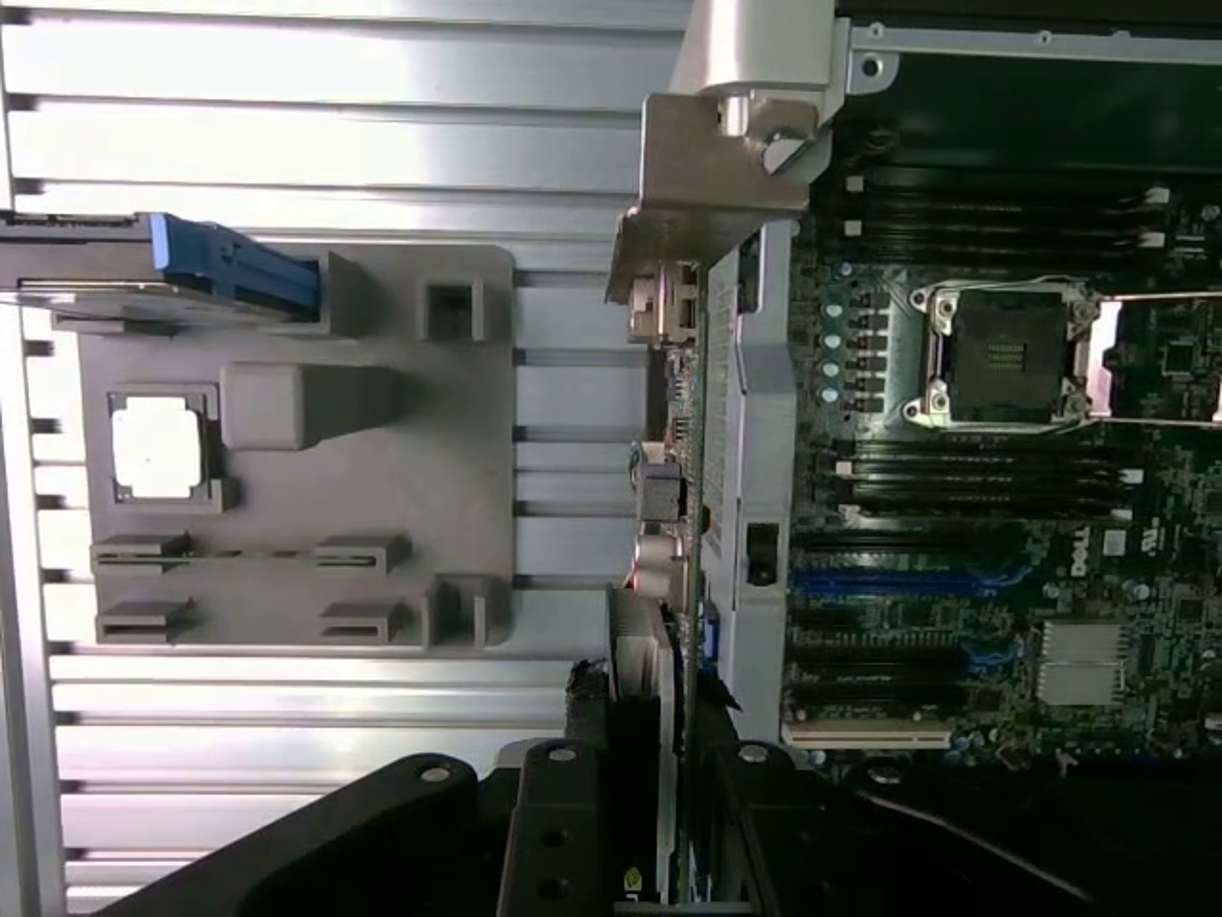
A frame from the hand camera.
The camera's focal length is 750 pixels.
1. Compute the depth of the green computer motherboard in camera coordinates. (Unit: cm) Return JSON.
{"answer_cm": 38.5}
